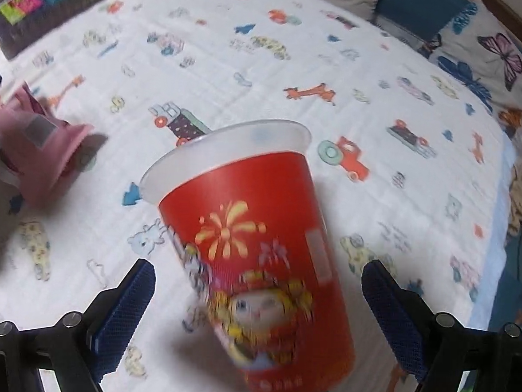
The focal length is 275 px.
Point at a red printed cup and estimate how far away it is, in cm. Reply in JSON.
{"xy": [256, 265], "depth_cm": 9.6}
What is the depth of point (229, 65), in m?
0.243
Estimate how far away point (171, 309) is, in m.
0.145
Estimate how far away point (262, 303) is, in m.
0.095
